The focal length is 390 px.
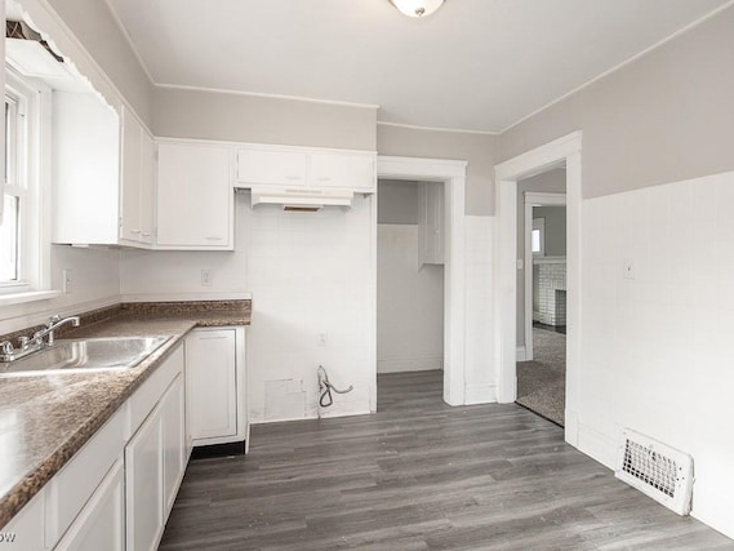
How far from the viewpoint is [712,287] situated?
6.75ft

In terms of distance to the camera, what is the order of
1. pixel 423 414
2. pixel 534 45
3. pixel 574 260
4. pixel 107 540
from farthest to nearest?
1. pixel 423 414
2. pixel 574 260
3. pixel 534 45
4. pixel 107 540

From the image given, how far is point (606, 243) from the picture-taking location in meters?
2.66

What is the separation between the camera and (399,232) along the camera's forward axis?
4975 millimetres

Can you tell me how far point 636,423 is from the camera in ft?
8.11

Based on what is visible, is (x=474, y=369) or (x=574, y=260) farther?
(x=474, y=369)

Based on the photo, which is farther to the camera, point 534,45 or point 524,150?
point 524,150

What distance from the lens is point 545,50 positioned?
2412 mm

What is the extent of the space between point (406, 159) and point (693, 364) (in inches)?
99.6

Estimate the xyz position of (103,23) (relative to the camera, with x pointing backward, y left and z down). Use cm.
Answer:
(-192, 132, -126)

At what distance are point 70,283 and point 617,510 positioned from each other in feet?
10.8

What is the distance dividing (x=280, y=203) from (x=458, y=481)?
221 cm

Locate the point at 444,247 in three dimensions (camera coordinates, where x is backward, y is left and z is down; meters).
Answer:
(-4.30, -0.84, -0.31)

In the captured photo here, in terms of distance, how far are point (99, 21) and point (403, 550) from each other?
115 inches

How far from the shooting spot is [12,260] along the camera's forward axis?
180cm

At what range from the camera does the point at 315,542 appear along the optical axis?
1.85 meters

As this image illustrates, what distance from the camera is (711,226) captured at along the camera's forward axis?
6.74 feet

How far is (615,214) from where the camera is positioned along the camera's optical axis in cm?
259

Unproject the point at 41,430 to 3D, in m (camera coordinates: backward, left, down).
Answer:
(-0.89, 0.76, 0.36)

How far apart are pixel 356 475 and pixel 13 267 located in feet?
7.11

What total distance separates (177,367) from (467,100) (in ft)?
9.23

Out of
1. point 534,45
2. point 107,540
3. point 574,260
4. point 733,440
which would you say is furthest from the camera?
point 574,260
